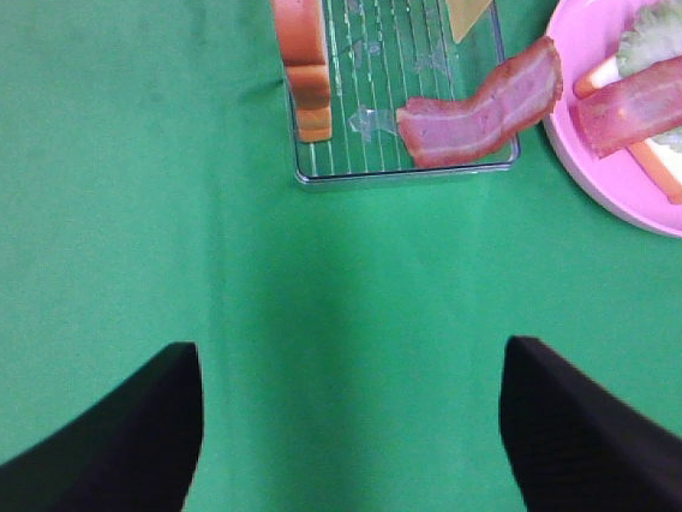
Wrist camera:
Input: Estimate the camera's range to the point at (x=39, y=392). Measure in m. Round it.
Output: 0.33 meters.
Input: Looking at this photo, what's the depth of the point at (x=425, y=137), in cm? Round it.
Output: 38 centimeters.
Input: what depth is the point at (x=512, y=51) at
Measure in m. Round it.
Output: 0.41 meters.
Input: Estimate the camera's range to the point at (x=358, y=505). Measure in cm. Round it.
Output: 35 centimeters.
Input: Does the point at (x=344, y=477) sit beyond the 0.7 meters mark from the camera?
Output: No.
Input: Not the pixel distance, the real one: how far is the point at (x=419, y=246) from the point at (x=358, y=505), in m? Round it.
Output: 0.16 meters.
